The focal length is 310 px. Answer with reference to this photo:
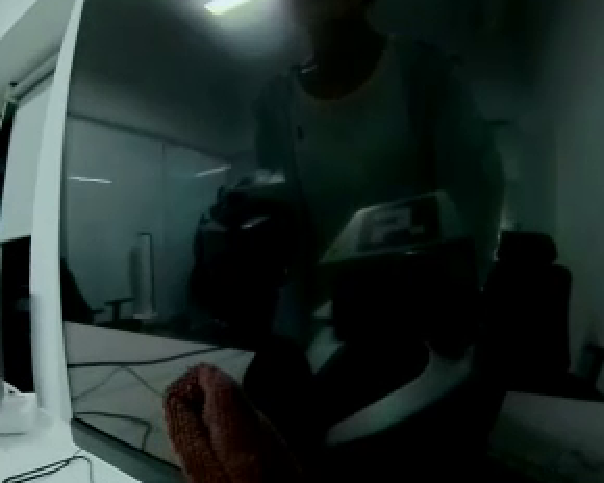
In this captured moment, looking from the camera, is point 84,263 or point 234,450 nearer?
point 234,450

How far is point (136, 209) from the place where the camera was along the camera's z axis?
0.115m

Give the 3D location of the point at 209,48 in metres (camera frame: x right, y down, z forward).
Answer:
(-0.031, -0.072, 0.109)

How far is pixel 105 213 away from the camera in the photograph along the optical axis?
0.122m

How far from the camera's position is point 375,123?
8.4 cm

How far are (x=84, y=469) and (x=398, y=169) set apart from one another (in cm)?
36.9

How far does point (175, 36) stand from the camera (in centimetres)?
11.6

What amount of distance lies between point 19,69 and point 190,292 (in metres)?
1.420

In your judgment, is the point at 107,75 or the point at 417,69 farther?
the point at 107,75

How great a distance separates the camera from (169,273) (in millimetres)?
106

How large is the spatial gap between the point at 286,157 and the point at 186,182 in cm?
3.8

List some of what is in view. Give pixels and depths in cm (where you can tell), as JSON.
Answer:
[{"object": "screen", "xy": [525, 142]}, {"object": "cloth", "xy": [215, 438], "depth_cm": 7.6}]

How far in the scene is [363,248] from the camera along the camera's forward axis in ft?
0.267

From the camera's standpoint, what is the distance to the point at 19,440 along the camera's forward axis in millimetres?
233

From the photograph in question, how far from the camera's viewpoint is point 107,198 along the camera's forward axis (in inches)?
4.83

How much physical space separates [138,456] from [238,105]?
0.478 feet

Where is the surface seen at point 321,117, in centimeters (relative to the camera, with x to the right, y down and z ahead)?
(0.6, -3.5, 9.0)

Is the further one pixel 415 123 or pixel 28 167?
pixel 28 167
